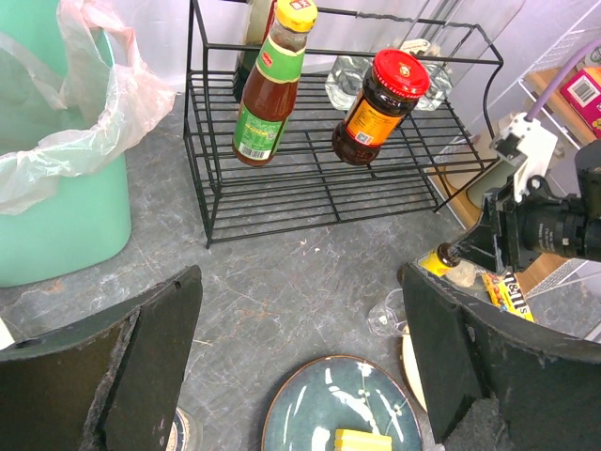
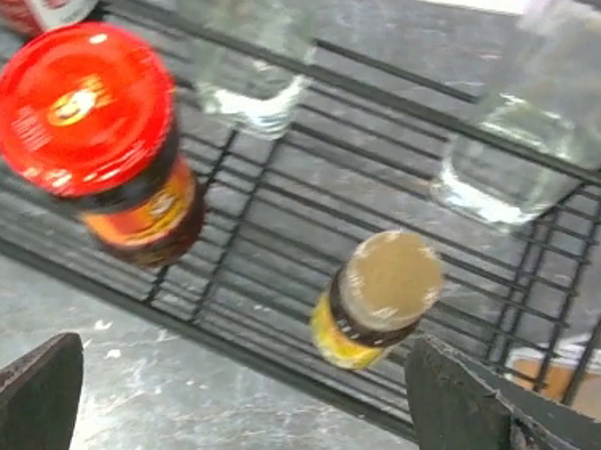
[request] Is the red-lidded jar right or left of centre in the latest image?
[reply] Left
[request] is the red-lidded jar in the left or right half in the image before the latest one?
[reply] Right
